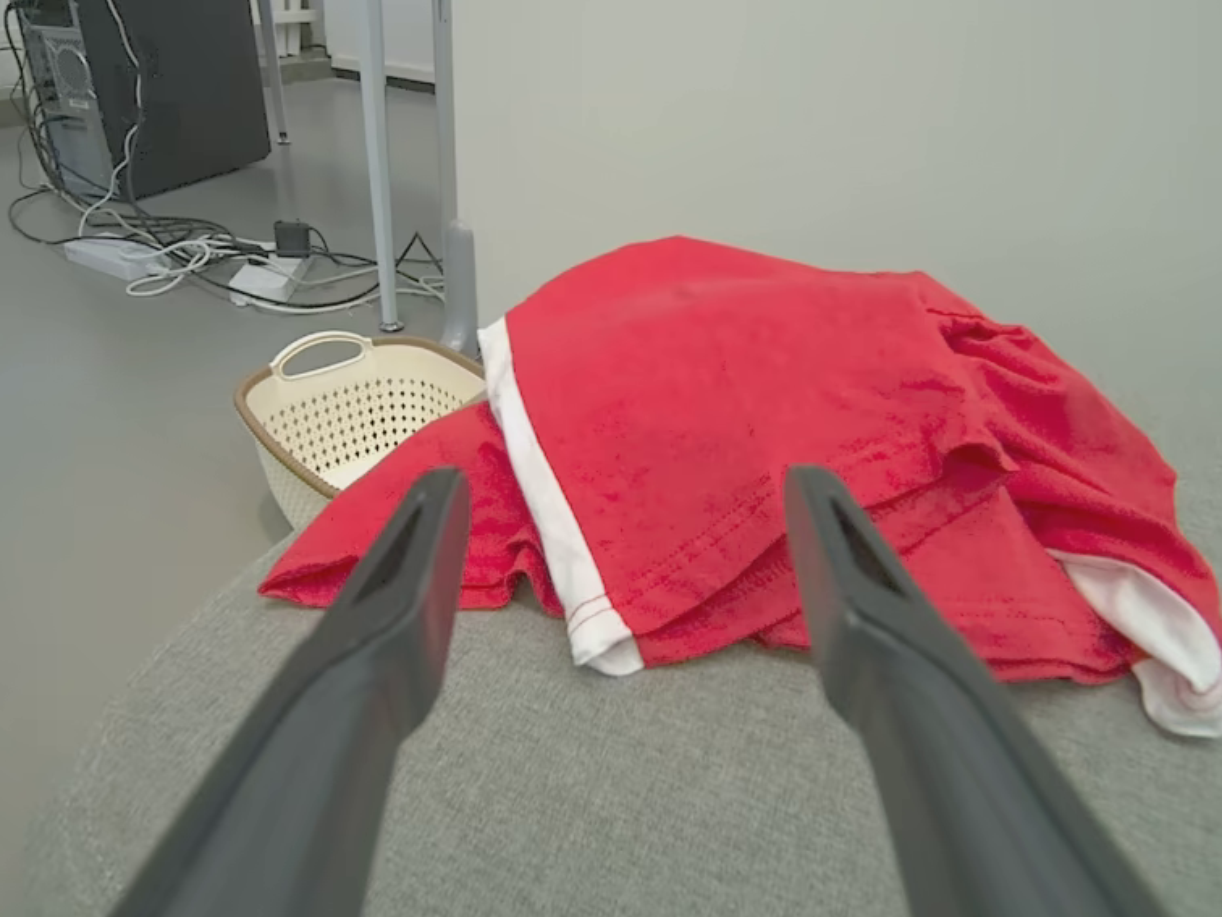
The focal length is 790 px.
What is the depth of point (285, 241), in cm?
142.8
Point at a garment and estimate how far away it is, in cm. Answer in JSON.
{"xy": [703, 363], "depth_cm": 27.7}
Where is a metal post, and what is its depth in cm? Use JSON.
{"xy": [388, 287], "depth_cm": 125.7}
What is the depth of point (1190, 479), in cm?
34.0
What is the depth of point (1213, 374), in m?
0.721
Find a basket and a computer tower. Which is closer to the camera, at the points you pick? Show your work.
Basket: at (330, 416), depth ≈ 88.9 cm
Computer tower: at (186, 20), depth ≈ 147.6 cm
Compare the depths: 88.9 < 147.6
Answer: basket
